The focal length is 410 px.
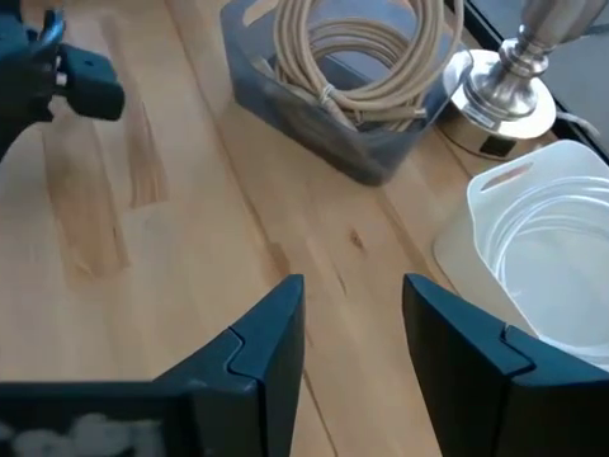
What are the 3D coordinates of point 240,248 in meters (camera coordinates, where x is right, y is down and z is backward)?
(-0.050, 0.015, -0.328)

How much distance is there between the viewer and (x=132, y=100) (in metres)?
0.383

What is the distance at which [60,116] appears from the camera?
1.194 feet

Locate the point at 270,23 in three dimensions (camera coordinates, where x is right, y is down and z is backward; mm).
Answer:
(-30, -183, -369)

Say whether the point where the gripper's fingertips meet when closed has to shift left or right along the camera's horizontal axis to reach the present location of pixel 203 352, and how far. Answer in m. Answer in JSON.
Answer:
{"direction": "left", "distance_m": 0.032}

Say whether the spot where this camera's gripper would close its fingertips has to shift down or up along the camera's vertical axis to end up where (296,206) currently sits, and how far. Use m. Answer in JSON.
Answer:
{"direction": "up", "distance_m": 0.037}

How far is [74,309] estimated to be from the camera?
0.289m

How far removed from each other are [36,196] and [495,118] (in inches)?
15.95

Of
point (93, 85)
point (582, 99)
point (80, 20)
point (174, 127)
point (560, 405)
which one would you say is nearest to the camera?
point (560, 405)

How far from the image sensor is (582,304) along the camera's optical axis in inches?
13.52

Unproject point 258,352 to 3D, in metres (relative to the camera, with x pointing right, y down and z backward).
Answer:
(-0.007, 0.020, -0.067)

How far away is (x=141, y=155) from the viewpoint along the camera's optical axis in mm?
356

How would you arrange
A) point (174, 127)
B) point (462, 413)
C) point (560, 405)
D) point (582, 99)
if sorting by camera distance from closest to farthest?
1. point (560, 405)
2. point (462, 413)
3. point (174, 127)
4. point (582, 99)

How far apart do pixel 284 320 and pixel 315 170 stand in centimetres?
30.4

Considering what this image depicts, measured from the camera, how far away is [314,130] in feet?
1.196

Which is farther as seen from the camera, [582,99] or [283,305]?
[582,99]

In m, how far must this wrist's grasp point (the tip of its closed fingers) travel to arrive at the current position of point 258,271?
0.218

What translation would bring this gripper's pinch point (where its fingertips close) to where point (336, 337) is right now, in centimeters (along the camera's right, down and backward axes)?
(0.8, 6.2, -19.5)

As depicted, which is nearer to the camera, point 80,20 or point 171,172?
point 171,172

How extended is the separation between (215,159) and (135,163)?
6.5 cm

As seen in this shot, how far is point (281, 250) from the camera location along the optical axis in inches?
13.06

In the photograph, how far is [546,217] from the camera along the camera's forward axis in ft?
1.179

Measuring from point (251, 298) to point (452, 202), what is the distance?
0.205m

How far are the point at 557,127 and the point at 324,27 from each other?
0.275 meters

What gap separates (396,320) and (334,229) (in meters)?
0.090

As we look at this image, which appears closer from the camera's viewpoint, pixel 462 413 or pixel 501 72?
pixel 462 413

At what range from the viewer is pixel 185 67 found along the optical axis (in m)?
0.413
